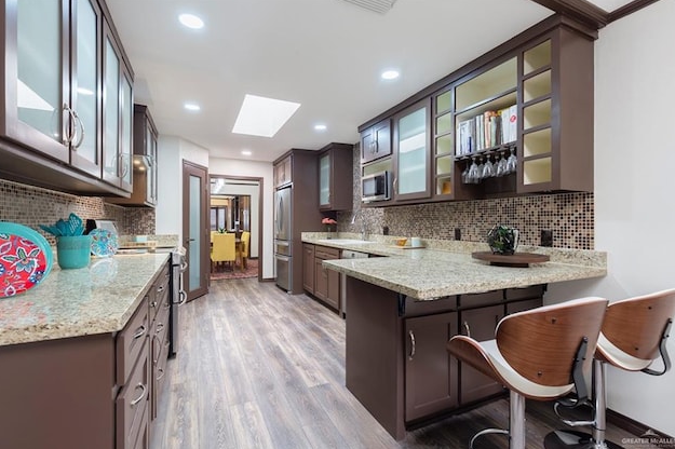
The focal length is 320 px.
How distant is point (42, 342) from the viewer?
770mm

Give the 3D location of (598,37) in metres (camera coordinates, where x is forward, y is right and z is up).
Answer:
(1.92, 1.59, 1.14)

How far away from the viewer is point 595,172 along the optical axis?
1.93 metres

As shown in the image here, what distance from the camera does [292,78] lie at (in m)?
2.61

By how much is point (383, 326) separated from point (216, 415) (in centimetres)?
116

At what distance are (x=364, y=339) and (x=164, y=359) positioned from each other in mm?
1406

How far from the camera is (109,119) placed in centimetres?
190

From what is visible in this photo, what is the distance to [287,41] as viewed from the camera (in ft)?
6.84

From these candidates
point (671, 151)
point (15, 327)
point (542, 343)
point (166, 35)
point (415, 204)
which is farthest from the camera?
point (415, 204)

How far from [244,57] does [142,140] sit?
1.64 meters

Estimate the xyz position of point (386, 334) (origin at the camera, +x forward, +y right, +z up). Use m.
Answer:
(1.76, 0.27, -0.61)

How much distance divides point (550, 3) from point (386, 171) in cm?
203

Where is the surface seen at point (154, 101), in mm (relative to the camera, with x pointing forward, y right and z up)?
(3126, -1801, 1210)

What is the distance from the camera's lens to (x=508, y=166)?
2188 millimetres

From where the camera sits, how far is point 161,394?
2116 mm

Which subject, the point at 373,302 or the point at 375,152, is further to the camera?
the point at 375,152

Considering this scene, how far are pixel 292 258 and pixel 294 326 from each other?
1.71 meters

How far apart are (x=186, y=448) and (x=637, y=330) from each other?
2.20 meters

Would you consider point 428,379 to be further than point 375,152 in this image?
No

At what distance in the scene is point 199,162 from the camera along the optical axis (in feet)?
16.5

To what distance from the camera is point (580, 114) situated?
1889 millimetres

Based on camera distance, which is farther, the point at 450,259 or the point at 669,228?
the point at 450,259

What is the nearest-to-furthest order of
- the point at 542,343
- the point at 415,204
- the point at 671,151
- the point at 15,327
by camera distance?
the point at 15,327, the point at 542,343, the point at 671,151, the point at 415,204
